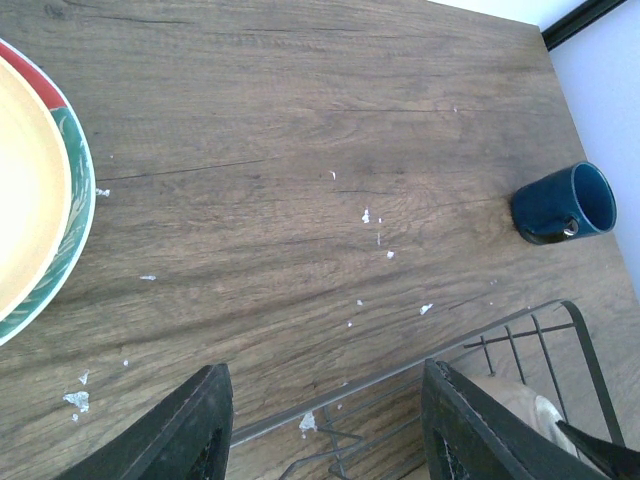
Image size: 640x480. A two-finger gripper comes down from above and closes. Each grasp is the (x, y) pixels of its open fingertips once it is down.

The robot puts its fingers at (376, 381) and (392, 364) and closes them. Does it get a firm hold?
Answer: No

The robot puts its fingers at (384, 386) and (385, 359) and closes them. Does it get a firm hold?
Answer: Yes

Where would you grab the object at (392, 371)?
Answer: [[371, 362], [379, 390]]

